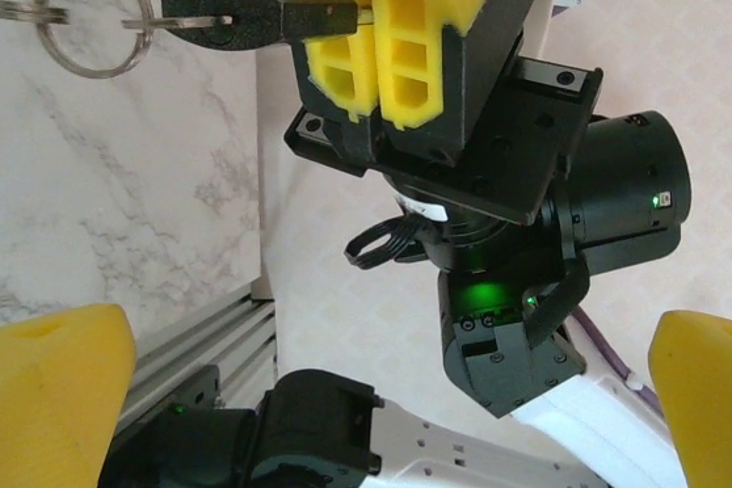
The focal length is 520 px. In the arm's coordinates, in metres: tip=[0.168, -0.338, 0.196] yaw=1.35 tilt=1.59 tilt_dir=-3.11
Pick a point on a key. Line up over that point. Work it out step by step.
Key: pixel (251, 11)
Spot straight below the gripper: left of the picture
Gap right in the picture ≈ -0.060 m, ignoring height (the point only appears right of the landing spot because of the viewpoint)
Gap up in the picture ≈ 0.016 m
Picture right, in the arm's axes = (cos(yaw), sin(yaw)) = (cos(1.35), sin(1.35)) = (0.219, 0.976)
Picture up, in the arm's axes = (-sin(yaw), cos(yaw)) = (-0.976, 0.219)
Move = gap right · picture right + gap up · picture up = -0.060 · (0.219, 0.976) + 0.016 · (-0.976, 0.219) = (-0.029, -0.055) m
Goal = tip + move = (0.168, -0.338) + (-0.029, -0.055) = (0.139, -0.393) m
Distance to move = √((-0.029)² + (-0.055)²) = 0.062 m
Lined up before the move (within 0.02 m)? 0.062 ≥ 0.02, so no
